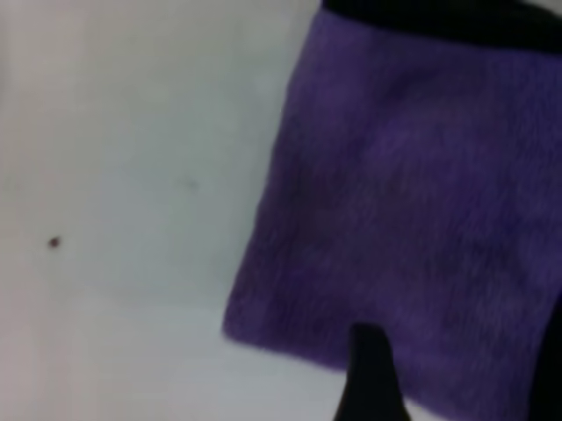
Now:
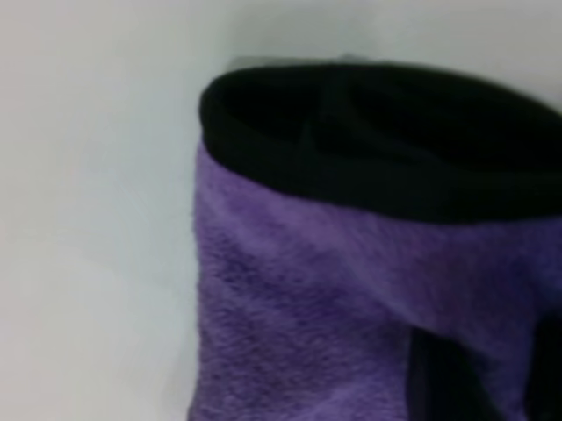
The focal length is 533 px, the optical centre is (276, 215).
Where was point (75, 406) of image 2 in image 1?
[234, 361]
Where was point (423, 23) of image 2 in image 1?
out of view
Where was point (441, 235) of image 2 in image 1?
out of view
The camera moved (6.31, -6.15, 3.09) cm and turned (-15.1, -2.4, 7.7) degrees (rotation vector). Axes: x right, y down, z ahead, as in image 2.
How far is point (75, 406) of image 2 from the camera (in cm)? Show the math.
Match in image 1: (234, 361)
Lens distortion: small
With the camera's turn undone = (234, 361) rotated by (15.1, 2.4, -7.7) degrees = (268, 220)
Parallax in x = 268 - 75 = 193 px
Pixels from centre = 268 - 276 = -8 px
Depth = (focal length · move right - pixels from centre · move ahead) / parallax = (533 · 6.31 - (-8) · 3.09) / 193 = (3363.23 - (-24.72)) / 193 = 3387.95 / 193 = 17.6 cm
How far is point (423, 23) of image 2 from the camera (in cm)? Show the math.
Match in image 1: out of view, so can't triangulate
Estimated depth ≈ 11.0 cm
